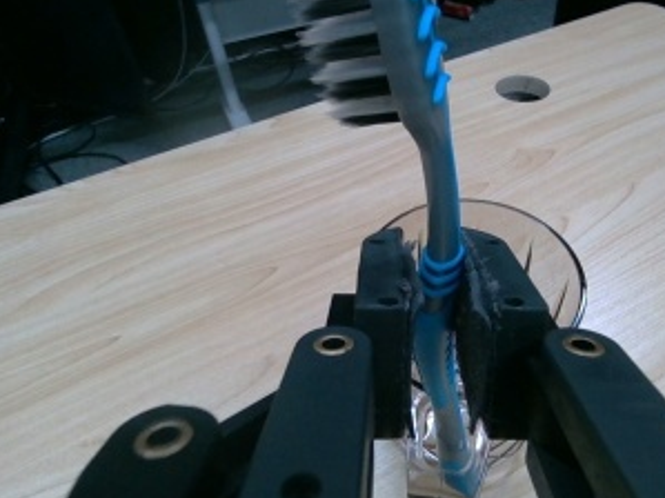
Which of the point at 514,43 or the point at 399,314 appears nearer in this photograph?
the point at 399,314

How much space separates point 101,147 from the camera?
1.693 meters

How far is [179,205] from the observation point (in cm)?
37.0

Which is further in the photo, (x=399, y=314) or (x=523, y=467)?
(x=523, y=467)

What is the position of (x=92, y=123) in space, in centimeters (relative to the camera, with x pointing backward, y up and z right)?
(-177.9, 44.2, -83.7)

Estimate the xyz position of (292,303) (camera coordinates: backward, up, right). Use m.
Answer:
(-0.293, -0.032, -0.023)

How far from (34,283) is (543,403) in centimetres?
34.4

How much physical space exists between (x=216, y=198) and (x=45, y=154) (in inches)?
62.97

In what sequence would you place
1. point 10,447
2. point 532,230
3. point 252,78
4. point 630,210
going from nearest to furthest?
point 532,230 < point 10,447 < point 630,210 < point 252,78

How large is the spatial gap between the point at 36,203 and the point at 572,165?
1.341ft

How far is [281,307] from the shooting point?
291mm

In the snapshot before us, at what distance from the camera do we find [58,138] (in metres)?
1.756

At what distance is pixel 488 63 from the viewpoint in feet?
1.530

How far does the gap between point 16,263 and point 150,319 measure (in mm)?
119

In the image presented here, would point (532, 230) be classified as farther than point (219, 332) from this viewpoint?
No

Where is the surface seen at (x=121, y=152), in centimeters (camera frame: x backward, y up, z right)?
(-166.0, 31.9, -68.9)

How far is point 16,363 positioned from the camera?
0.952 feet

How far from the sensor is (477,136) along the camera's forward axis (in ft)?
1.258

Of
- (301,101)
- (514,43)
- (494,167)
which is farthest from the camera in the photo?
(301,101)

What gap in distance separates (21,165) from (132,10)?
0.604 meters

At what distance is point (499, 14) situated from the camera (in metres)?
2.114

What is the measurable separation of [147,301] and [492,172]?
0.828 ft

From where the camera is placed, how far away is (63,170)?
1.623 meters
